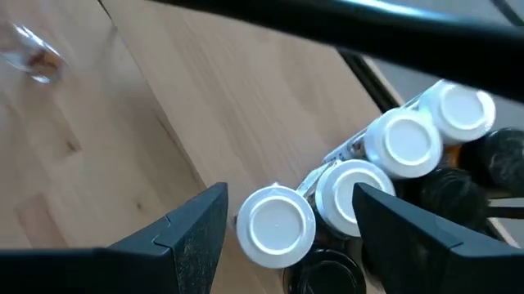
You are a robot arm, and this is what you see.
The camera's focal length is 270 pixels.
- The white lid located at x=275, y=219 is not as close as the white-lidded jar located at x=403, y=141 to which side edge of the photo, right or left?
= right
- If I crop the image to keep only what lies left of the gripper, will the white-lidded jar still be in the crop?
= no
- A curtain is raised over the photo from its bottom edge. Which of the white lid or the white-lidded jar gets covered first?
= the white lid
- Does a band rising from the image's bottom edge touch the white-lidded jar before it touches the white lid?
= no
